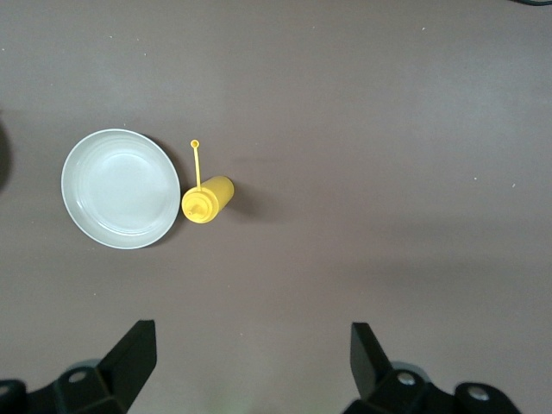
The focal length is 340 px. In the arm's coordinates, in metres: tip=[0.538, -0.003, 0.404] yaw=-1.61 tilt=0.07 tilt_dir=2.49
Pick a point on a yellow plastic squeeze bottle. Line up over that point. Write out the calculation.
Yellow plastic squeeze bottle: pixel (203, 200)
Where the gripper would land: (278, 203)
Gap right in the image ≈ -0.088 m
Gap up in the image ≈ 0.028 m
Image right, in the arm's axes = (cos(yaw), sin(yaw)) = (cos(-1.61), sin(-1.61)) = (-0.039, -0.999)
Image up, in the arm's axes = (-sin(yaw), cos(yaw)) = (0.999, -0.039)
Move = gap right × image right + gap up × image up = -0.088 × (-0.039, -0.999) + 0.028 × (0.999, -0.039) = (0.031, 0.087) m
Goal = tip + move = (0.538, -0.003) + (0.031, 0.087) = (0.569, 0.084) m
Distance to move = √(0.031² + 0.087²) = 0.092 m
Lined up to begin with (within 0.02 m)? 0.092 ≥ 0.02, so no
